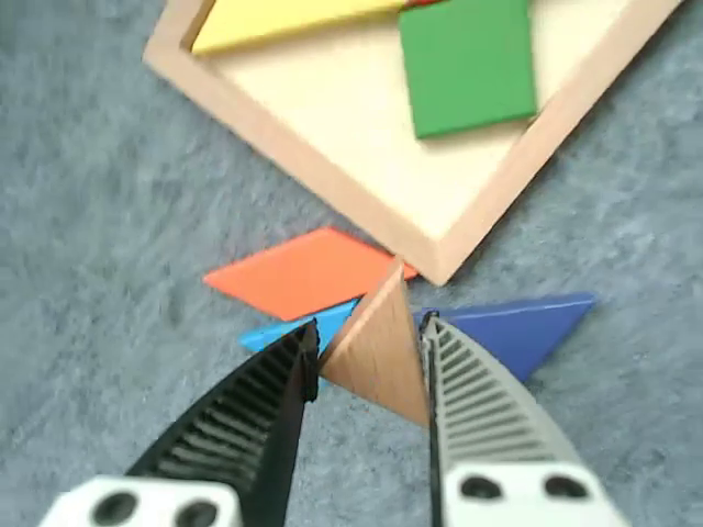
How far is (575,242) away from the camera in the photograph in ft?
0.52

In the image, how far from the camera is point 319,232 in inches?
6.43

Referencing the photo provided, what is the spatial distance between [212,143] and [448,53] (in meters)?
0.08

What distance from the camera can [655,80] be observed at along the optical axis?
14.4 centimetres

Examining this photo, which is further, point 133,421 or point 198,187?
point 133,421

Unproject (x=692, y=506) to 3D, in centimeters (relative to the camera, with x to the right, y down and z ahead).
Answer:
(12.1, 8.6, 17.4)

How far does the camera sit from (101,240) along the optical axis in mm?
188

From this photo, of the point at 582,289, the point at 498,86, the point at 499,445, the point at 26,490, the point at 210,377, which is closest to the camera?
the point at 499,445

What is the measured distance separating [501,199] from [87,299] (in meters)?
0.16

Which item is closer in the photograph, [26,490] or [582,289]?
[582,289]

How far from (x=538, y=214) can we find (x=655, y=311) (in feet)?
0.16

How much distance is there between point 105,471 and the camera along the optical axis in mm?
216

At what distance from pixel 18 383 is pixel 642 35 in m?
0.26

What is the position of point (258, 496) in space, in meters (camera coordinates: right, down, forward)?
(-0.015, 0.038, 0.081)

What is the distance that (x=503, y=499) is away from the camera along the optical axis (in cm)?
7.1

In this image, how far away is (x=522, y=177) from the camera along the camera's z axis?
0.15m

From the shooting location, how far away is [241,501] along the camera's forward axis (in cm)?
7.6

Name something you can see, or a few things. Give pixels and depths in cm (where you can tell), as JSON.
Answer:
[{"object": "dark blue triangle", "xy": [510, 329], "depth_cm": 16.1}, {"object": "orange parallelogram", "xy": [307, 273], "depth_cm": 16.7}, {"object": "light blue triangle", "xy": [269, 334]}, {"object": "plain wood-coloured triangle", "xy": [379, 350], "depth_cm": 11.8}]
